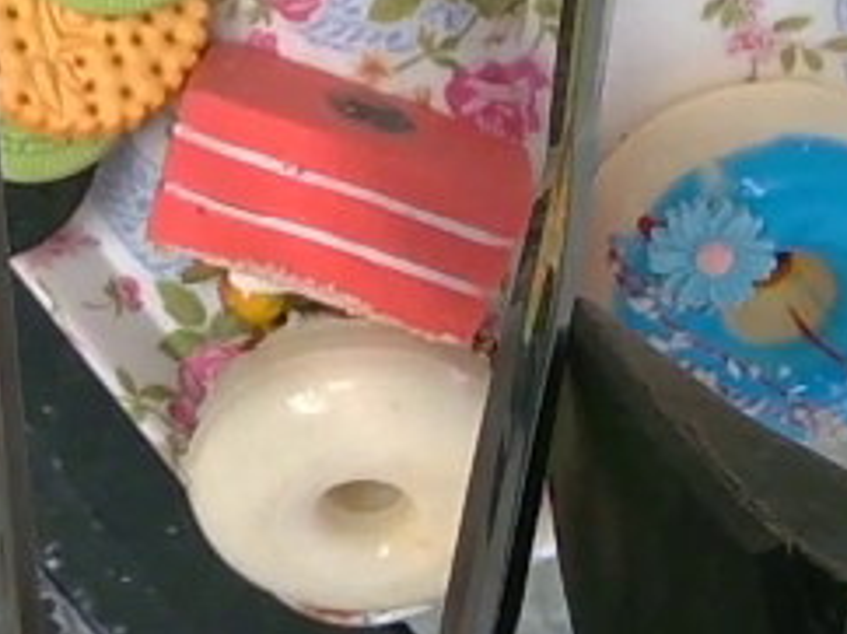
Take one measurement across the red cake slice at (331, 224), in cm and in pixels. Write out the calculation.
Physical size ≈ 4.0 cm
Edge pixels: (307, 297), (377, 91)
Size in the image = √((377 - 307)² + (297 - 91)²) = 218 px
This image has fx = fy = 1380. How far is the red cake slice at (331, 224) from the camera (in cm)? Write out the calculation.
Distance = focal length × physical size / size in the image = 1380 × 4.0 / 218 = 25.3 cm
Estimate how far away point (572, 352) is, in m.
0.13
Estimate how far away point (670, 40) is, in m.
0.26
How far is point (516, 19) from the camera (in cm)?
25.8
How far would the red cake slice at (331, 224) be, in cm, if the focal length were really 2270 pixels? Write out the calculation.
Distance = focal length × physical size / size in the image = 2270 × 4.0 / 218 = 41.7 cm
